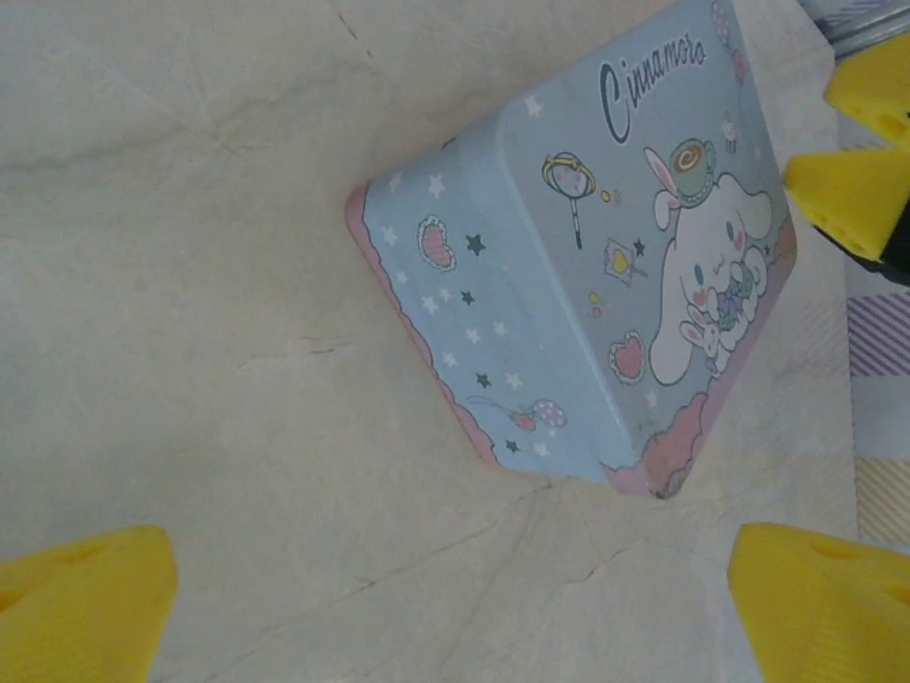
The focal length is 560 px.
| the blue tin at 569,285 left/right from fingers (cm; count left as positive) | -3.1 |
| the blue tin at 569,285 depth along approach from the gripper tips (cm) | 7.0 |
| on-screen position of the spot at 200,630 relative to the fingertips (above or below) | below |
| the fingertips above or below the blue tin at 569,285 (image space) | below |
